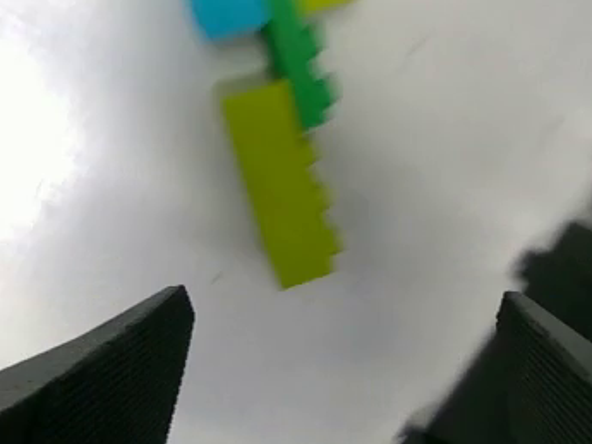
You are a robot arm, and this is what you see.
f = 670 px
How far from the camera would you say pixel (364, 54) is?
roughly 226 millimetres
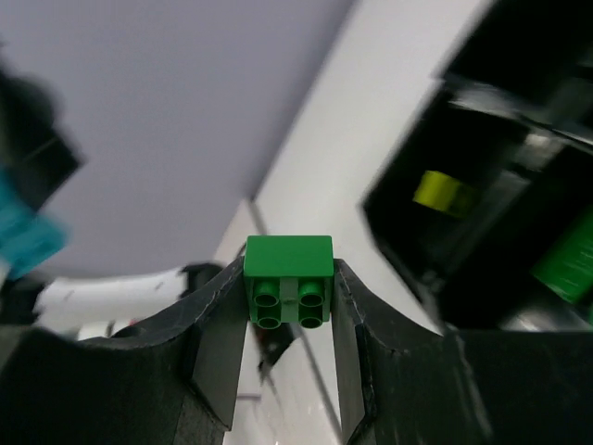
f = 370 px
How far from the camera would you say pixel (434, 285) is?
roughly 270 millimetres
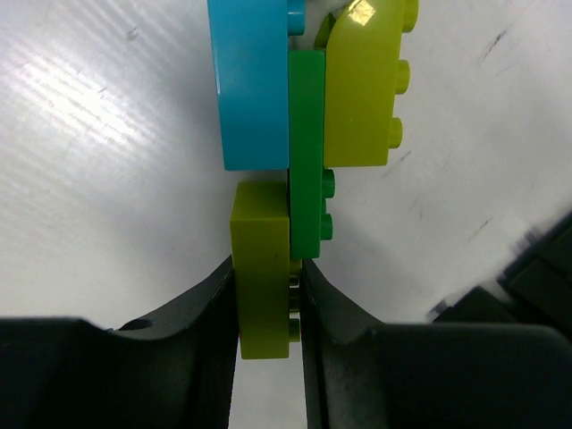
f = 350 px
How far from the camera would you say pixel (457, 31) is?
roughly 129 millimetres
